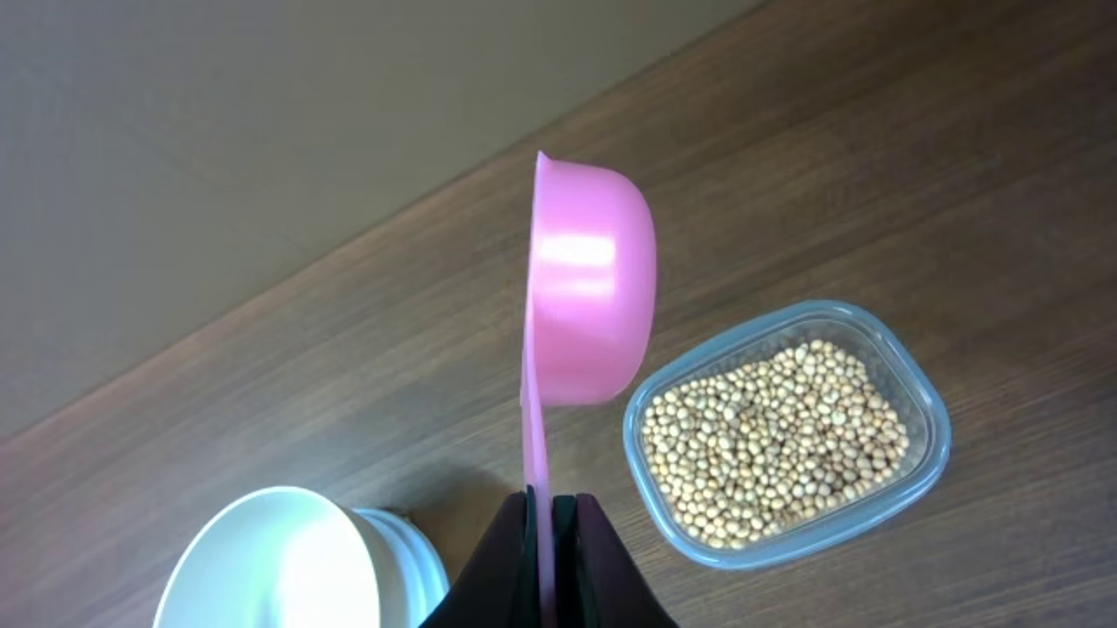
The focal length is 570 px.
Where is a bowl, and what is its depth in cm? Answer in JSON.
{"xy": [835, 321], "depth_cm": 32.2}
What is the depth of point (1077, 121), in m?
0.381
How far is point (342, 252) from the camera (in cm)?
56.7
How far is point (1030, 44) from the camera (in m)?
0.412
